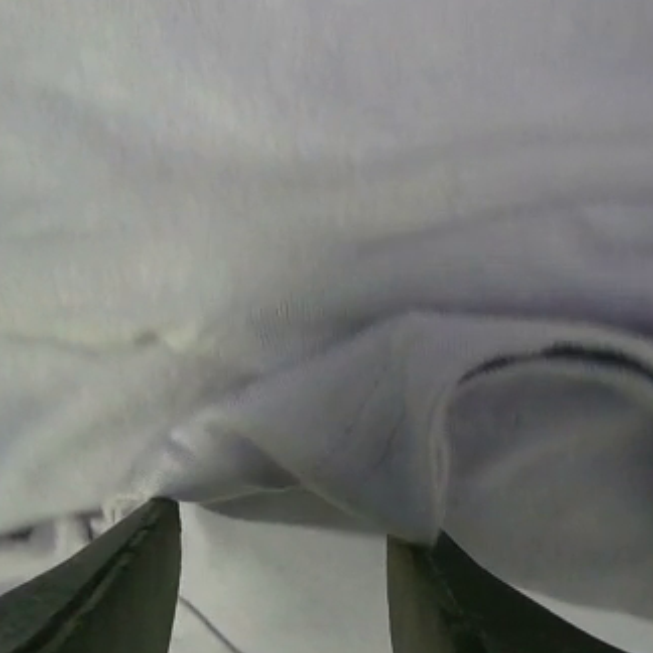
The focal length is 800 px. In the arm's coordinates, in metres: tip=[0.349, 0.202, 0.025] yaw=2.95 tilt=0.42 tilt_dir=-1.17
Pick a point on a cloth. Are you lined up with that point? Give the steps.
Cloth: at (313, 444)
Spot straight below the gripper: (286, 501)
Offset right in the image ≈ 0.007 m
Offset up in the image ≈ 0.018 m
Image right, in the arm's axes = (cos(yaw), sin(yaw)) = (cos(2.95), sin(2.95)) = (-0.982, 0.190)
Image up, in the arm's axes = (-sin(yaw), cos(yaw)) = (-0.190, -0.982)
Move = offset right × image right + offset up × image up = 0.007 × (-0.982, 0.190) + 0.018 × (-0.190, -0.982) = (-0.010, -0.016) m
New position = tip + move = (0.349, 0.202) + (-0.010, -0.016) = (0.339, 0.186) m
Distance to move = √((-0.010)² + (-0.016)²) = 0.019 m
Lined up (within 0.02 m)? 0.019 < 0.02, so yes
